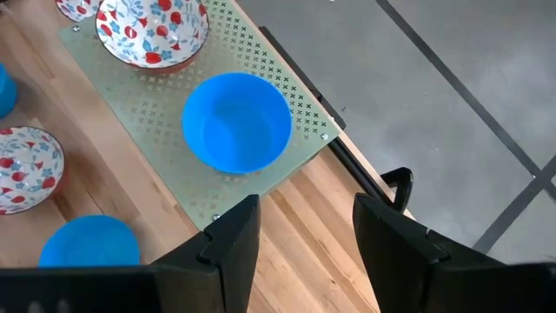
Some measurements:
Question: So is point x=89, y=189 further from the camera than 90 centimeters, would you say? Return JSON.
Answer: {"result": false}

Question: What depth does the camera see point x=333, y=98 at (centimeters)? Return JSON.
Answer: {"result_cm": 154.8}

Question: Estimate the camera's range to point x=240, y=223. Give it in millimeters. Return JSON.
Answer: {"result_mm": 78}

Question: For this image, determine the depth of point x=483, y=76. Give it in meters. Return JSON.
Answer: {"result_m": 1.790}

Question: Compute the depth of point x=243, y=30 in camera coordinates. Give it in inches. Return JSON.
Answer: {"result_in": 15.6}

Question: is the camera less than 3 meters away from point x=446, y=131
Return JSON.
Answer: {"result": true}

